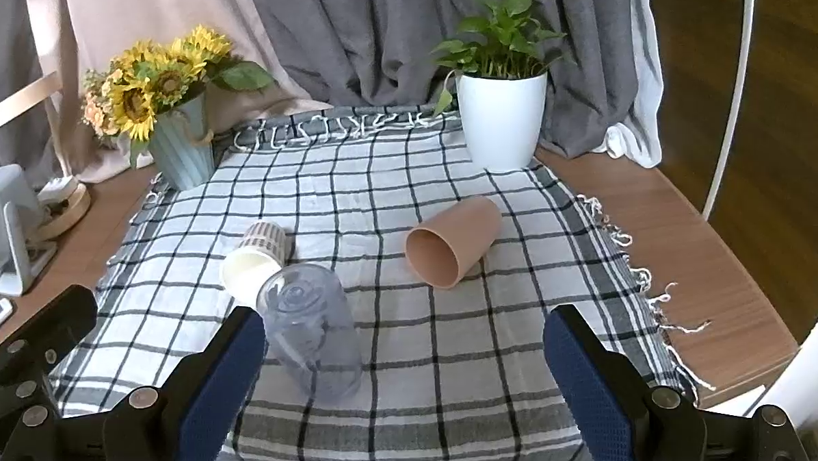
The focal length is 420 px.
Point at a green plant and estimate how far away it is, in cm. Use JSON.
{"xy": [501, 48], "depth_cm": 57.8}
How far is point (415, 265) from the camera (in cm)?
46.7
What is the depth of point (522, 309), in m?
0.413
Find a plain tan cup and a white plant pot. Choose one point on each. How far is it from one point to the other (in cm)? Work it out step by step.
Plain tan cup: at (467, 220), depth ≈ 45.0 cm
White plant pot: at (501, 112), depth ≈ 58.6 cm
Gap in the image plane ≈ 16.4 cm
Depth gap = 58.6 − 45.0 = 13.6 cm
Straight-line distance = √(gap in the image plane² + depth gap²) = √(16.4² + 13.6²) = 21.3 cm
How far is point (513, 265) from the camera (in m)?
0.470
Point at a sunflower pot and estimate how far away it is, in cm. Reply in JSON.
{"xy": [178, 146], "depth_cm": 65.0}
